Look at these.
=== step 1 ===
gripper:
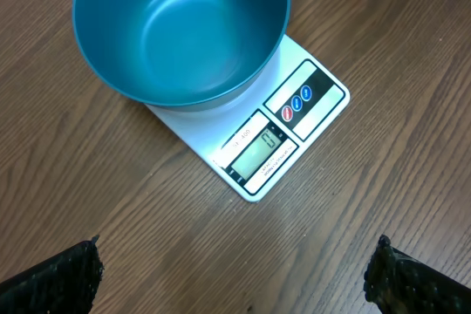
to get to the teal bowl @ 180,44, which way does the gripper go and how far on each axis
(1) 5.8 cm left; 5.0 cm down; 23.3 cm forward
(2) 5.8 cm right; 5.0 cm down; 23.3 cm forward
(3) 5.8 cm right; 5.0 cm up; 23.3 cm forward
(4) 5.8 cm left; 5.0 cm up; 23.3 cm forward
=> 4
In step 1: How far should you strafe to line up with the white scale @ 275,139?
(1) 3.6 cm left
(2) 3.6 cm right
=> 2
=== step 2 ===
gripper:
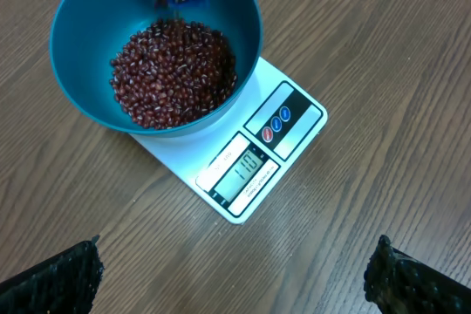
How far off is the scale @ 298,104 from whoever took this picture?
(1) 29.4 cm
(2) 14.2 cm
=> 1
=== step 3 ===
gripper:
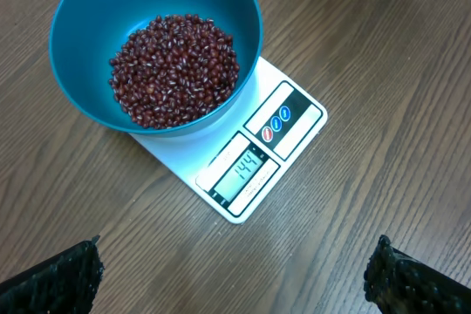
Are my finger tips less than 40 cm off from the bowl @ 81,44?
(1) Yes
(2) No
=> 1
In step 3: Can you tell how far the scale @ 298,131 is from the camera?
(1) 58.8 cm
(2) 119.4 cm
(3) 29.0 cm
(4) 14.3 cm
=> 3
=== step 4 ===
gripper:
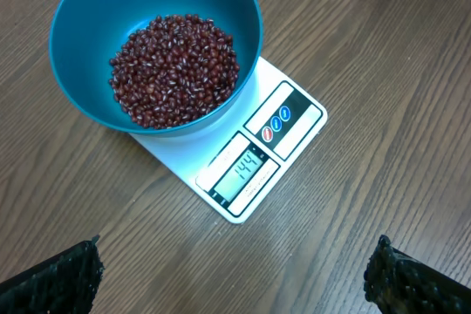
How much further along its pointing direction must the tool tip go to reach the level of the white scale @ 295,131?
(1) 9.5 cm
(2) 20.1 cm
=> 2
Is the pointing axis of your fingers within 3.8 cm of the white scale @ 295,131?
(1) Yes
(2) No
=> 2
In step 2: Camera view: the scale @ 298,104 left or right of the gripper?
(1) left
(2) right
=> 2
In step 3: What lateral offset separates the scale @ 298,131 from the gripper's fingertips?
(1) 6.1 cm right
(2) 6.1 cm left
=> 1
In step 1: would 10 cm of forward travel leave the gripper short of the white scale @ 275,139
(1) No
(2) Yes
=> 2
